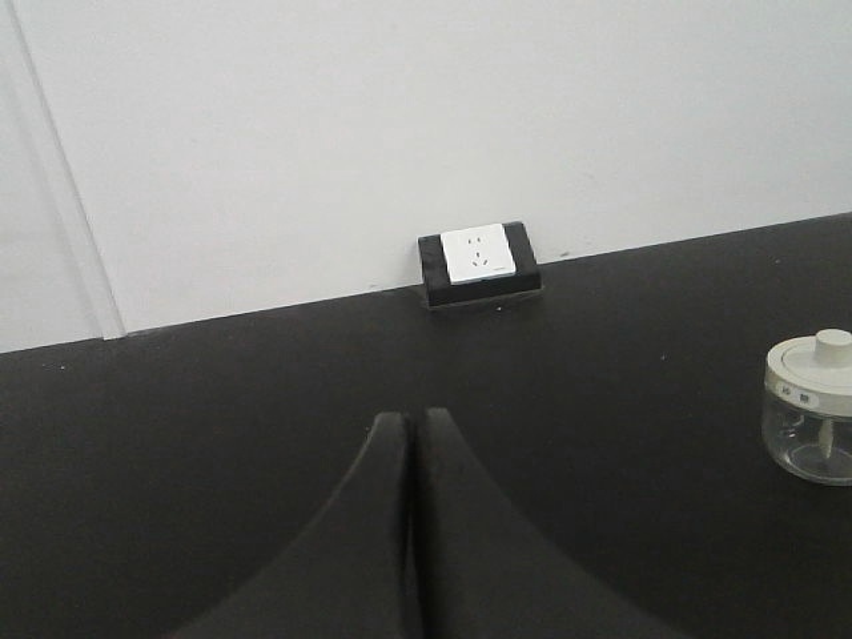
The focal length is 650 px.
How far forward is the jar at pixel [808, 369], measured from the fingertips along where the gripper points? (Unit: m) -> 0.281 m
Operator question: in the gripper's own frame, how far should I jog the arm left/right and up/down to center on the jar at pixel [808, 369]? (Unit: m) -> 0.266 m right and 0.140 m down
